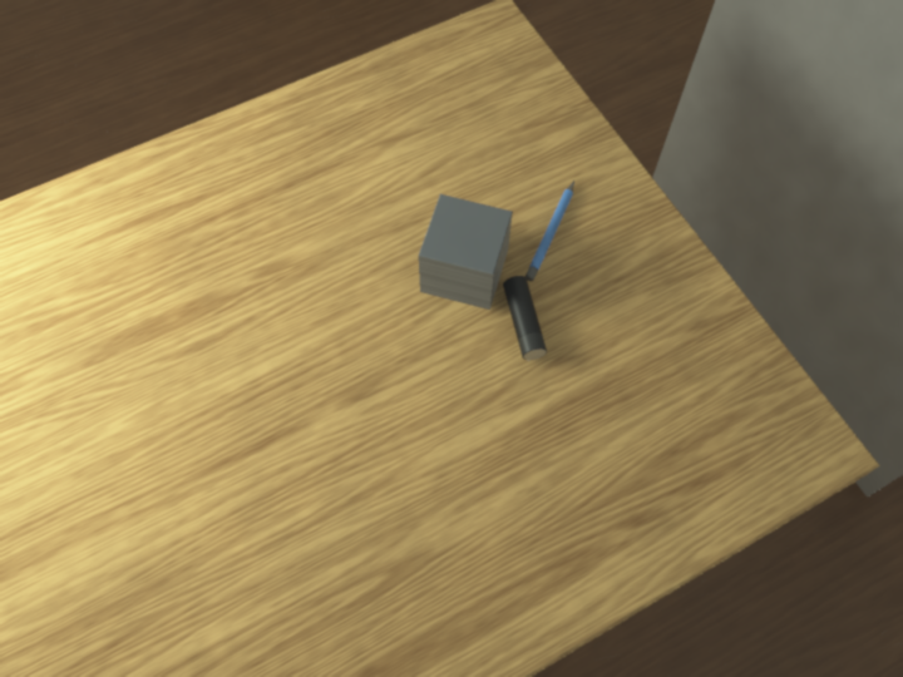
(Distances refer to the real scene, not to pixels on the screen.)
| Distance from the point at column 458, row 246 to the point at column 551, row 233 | 0.11 m |
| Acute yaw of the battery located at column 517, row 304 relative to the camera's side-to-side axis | 78° |
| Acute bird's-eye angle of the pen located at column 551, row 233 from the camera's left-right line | 66° |
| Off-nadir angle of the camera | 26° |
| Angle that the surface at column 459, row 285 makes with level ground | 90° |
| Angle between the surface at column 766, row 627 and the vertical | 90° |
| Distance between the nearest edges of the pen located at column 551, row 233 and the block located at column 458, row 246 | 0.02 m |
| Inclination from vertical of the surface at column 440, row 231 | 90° |
